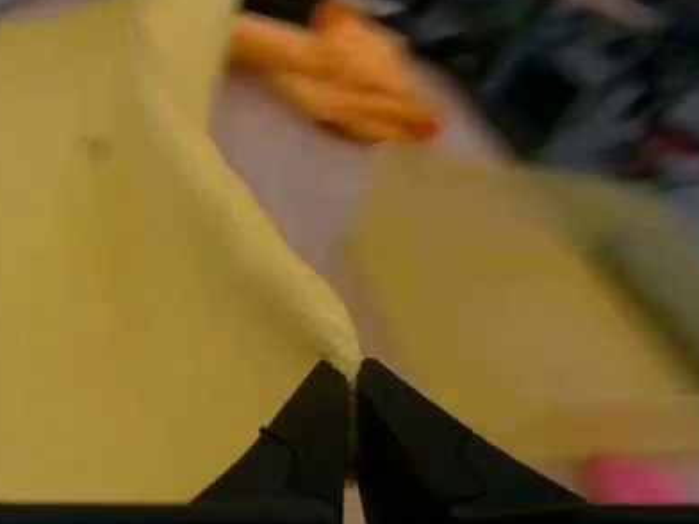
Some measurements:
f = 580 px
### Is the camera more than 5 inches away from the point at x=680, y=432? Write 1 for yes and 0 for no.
1

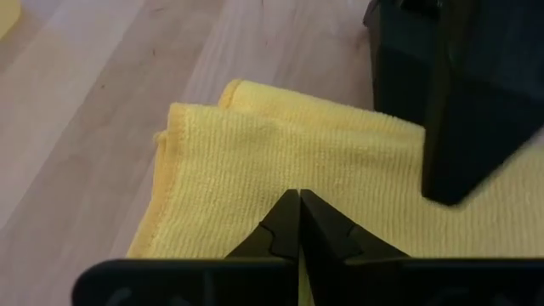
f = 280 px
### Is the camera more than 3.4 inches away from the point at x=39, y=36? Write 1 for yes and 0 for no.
1

